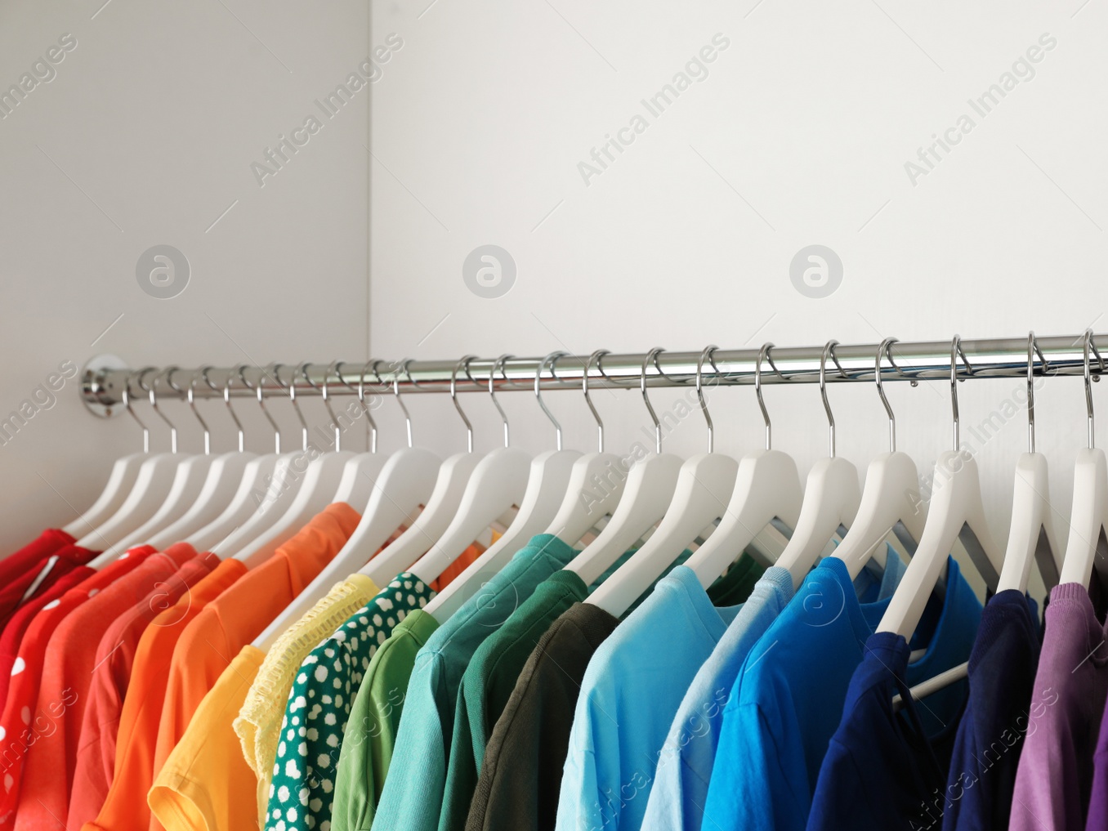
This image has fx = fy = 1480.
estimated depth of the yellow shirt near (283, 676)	1.018 m
